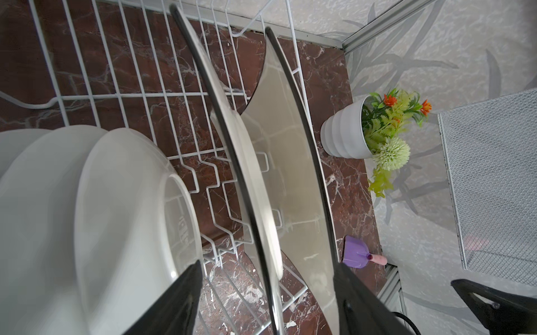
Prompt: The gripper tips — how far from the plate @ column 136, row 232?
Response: Approximately 8 centimeters

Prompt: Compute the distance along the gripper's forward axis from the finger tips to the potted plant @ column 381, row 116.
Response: Approximately 31 centimeters

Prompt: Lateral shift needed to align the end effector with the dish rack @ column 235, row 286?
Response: 5 centimeters left

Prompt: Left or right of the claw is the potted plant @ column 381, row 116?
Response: Right

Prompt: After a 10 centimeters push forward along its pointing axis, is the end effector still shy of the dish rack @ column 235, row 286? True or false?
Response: True

